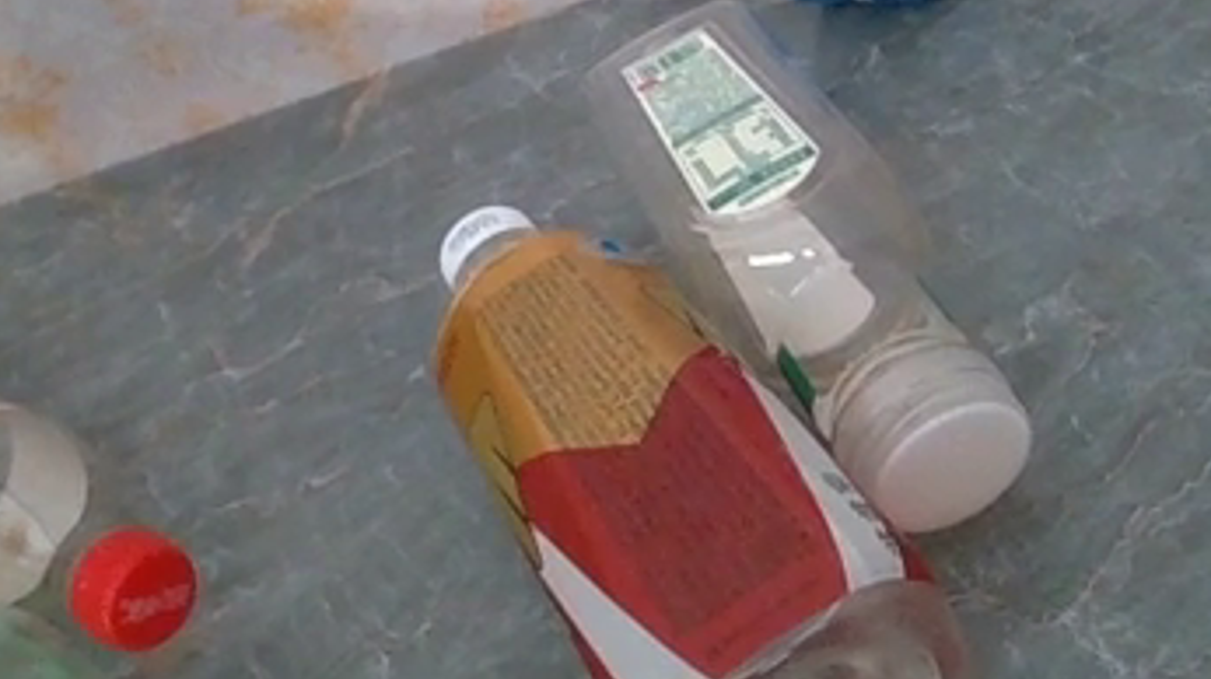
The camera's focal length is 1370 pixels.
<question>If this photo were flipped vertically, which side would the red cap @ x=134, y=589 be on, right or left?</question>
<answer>Left</answer>
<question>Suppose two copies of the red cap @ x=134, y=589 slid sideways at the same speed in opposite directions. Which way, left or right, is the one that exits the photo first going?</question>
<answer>Left</answer>
